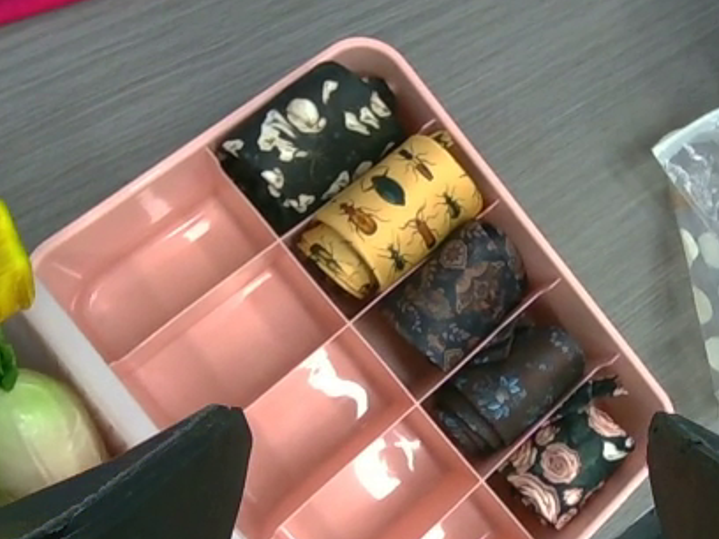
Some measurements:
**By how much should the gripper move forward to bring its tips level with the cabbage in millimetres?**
84 millimeters

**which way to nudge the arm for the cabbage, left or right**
left

